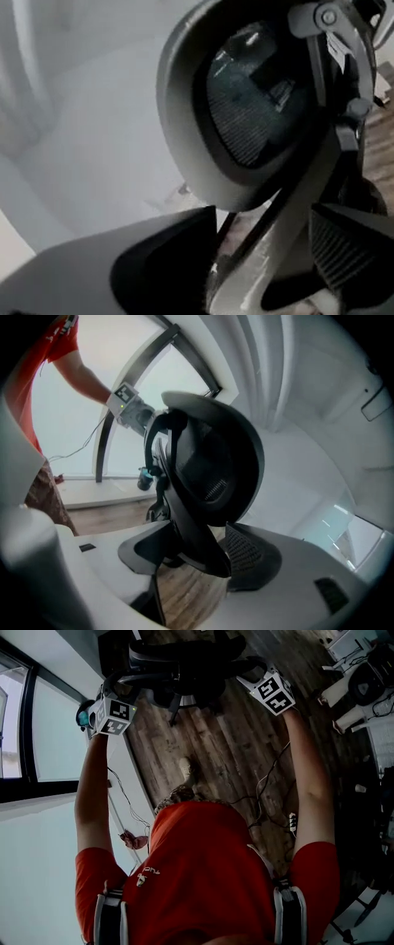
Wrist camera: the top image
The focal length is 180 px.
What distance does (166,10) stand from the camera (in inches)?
103.48

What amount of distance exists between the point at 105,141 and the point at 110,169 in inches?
11.03

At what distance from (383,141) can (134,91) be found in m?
2.60

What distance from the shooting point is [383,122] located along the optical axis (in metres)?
0.89

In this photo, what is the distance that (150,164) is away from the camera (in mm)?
2015

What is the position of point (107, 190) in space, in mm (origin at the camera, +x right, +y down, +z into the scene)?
(-859, 321, 1774)

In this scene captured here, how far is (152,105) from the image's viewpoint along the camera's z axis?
2188 millimetres

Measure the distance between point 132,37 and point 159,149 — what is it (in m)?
1.65

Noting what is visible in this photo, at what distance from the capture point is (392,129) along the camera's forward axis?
78.1 cm

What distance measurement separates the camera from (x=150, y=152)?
2047 mm

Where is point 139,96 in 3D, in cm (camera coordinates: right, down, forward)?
(-71.1, -70.0, 215.4)

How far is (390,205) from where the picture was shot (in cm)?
59.9

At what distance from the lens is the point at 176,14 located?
2642 mm

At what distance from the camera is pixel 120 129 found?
1.99 m

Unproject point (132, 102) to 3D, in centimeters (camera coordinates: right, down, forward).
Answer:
(-77.2, -61.2, 211.2)
